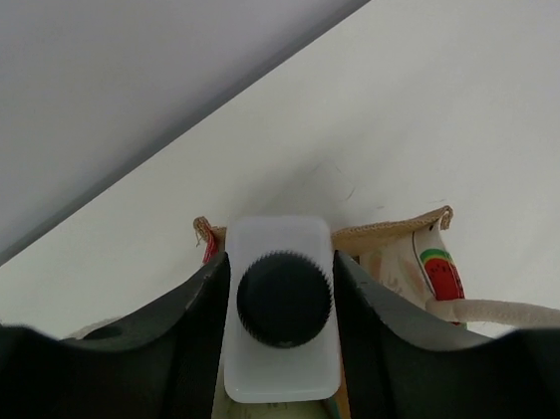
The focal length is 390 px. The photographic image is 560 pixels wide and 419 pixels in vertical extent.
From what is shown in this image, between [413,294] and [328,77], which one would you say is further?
[328,77]

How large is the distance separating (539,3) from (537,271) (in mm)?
302

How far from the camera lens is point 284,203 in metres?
0.362

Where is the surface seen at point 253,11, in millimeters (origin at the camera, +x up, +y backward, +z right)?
(172, -338, -23)

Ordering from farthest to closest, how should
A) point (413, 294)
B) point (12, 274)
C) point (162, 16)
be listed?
point (12, 274), point (162, 16), point (413, 294)

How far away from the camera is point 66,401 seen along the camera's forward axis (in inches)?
1.84

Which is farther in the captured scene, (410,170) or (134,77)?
(410,170)

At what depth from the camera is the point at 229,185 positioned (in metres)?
0.363

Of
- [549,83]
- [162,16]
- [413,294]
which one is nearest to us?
[413,294]

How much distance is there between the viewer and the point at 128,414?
2.38 inches

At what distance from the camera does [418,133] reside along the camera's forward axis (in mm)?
384

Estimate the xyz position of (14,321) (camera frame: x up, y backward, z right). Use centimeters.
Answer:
(-9.5, -32.9, -22.5)

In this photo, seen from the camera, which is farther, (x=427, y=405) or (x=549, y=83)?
(x=549, y=83)

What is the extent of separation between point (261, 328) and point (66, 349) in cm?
8.3

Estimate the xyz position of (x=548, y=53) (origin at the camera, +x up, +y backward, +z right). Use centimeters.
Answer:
(16.9, -41.4, 29.1)

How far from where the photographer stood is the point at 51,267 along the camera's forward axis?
0.340 meters

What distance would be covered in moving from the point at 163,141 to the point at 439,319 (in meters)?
0.363

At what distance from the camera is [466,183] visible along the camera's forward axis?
0.374m

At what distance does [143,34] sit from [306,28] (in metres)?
0.201

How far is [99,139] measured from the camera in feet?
1.081

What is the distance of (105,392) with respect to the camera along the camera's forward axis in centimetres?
5.4

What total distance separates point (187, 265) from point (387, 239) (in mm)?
196

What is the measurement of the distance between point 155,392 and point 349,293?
61mm
